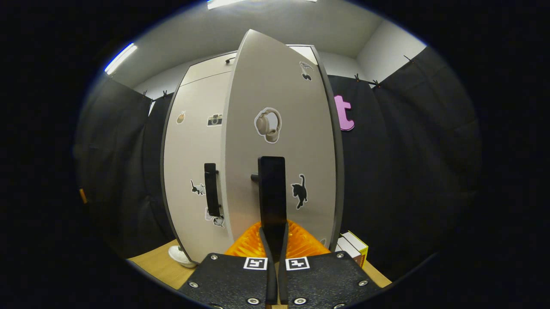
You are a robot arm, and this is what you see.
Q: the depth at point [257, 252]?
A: Depth: 2.9 in.
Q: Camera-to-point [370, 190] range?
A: About 22.4 in.
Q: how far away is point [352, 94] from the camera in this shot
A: Looks like 25.3 in.
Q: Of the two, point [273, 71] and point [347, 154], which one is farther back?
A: Point [347, 154] is deeper.
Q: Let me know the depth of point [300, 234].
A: Point [300, 234] sits about 3.9 in away.
